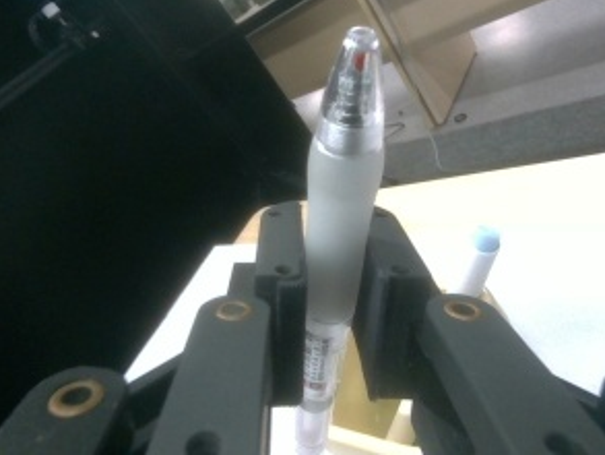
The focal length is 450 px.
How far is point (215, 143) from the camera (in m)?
1.503
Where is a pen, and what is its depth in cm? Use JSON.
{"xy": [347, 160], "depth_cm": 7.2}
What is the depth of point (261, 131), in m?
1.489
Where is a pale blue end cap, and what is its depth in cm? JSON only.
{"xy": [486, 236], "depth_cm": 17.7}
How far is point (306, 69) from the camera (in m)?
1.850
